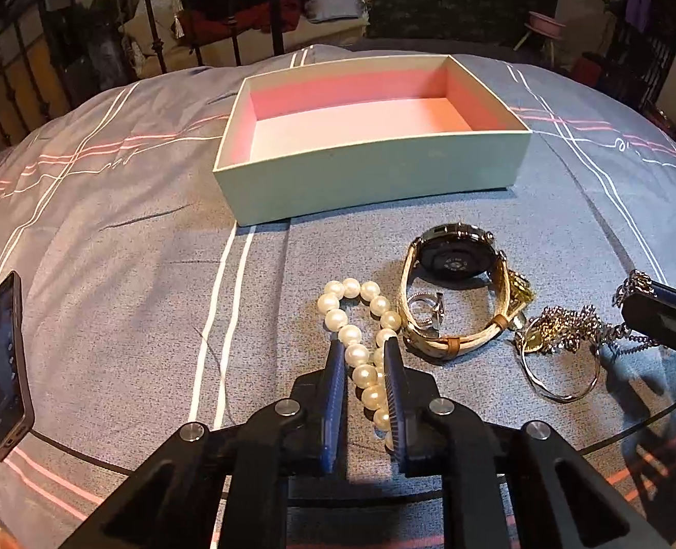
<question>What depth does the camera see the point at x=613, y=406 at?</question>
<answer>10.7 centimetres</answer>
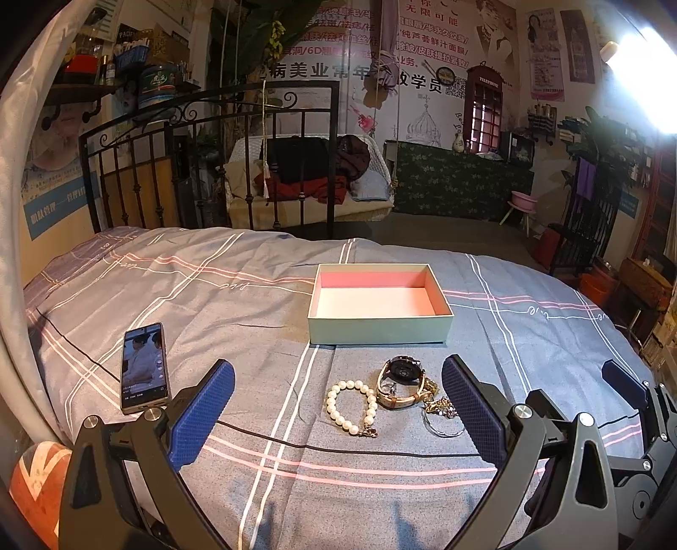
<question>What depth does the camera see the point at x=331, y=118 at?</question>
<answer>87.5 centimetres</answer>
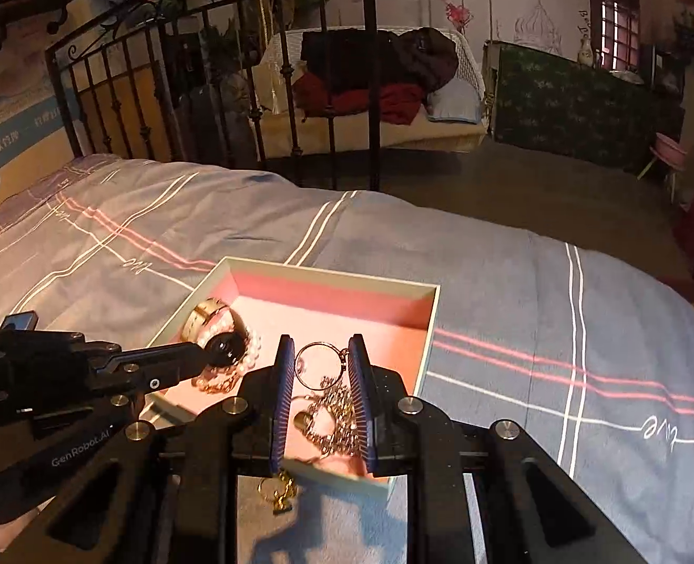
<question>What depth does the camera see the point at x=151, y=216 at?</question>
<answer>44.2 centimetres</answer>
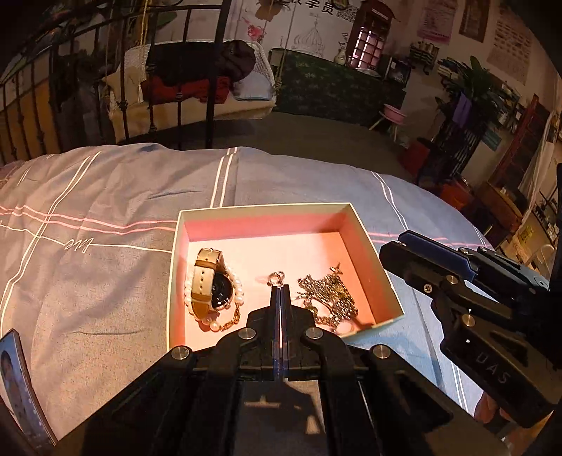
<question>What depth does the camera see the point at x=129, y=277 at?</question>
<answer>19.2 centimetres</answer>
